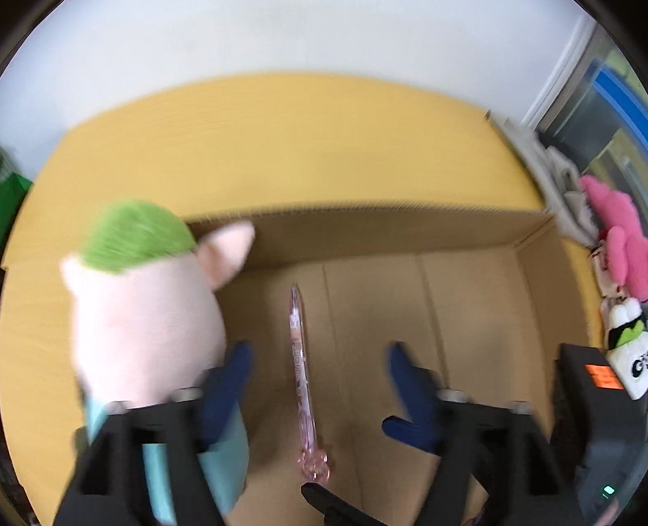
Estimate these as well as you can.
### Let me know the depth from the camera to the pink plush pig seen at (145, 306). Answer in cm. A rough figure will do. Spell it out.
Eight centimetres.

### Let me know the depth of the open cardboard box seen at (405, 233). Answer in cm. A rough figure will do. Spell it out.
Twenty centimetres.

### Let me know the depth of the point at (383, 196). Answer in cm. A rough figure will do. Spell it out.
Twenty-eight centimetres.

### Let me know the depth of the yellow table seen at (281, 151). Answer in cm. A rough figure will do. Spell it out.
Twenty-nine centimetres.

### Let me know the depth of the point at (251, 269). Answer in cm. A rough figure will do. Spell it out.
Twenty-one centimetres.

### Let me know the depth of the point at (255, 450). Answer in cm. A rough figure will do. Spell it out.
Fifteen centimetres.

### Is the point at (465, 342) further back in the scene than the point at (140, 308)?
Yes.

